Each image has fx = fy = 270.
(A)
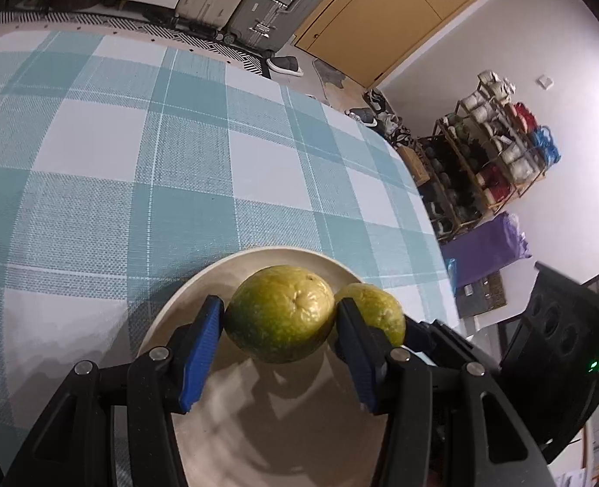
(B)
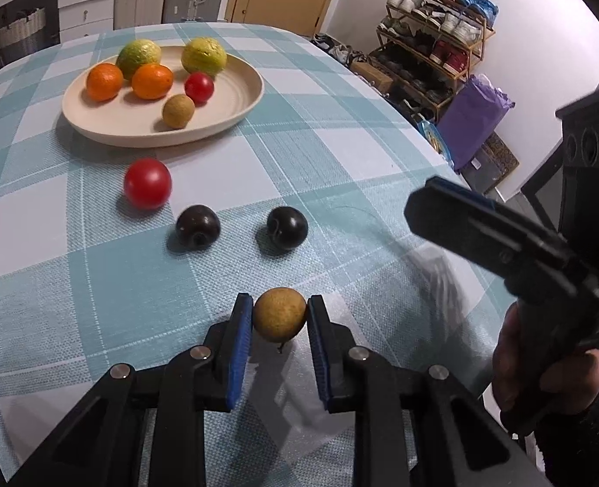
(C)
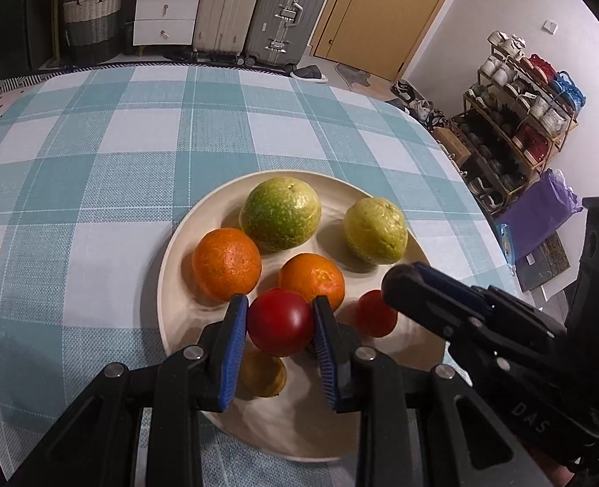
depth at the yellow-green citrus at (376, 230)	8 inches
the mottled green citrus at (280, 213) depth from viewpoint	7 inches
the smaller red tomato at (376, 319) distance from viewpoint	7 inches
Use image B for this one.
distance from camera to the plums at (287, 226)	7 inches
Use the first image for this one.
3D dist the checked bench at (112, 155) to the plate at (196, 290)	5 inches
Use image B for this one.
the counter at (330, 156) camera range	10 inches
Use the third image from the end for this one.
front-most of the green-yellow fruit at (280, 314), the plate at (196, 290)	the green-yellow fruit
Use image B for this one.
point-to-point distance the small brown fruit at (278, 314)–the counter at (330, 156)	8 inches
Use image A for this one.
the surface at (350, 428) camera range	7 inches
